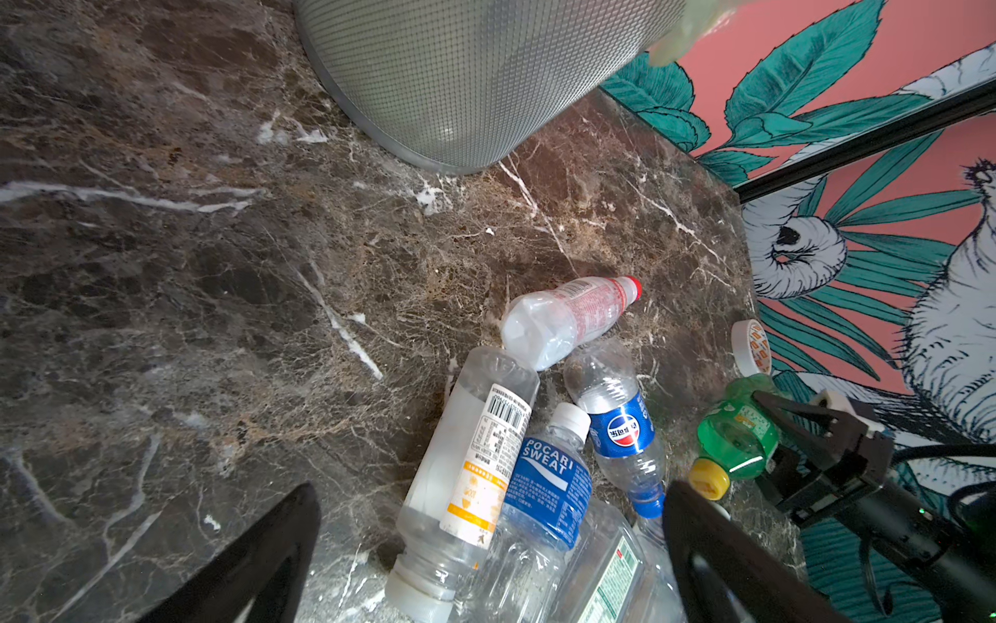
Please say distance from gripper finger tip until the blue-labelled bottle at (599, 370). In centimetres, please. Just the number. -> 22.9
fingers to the green bottle at (738, 433) how far
In centimetres, please. Just the number. -> 35.2
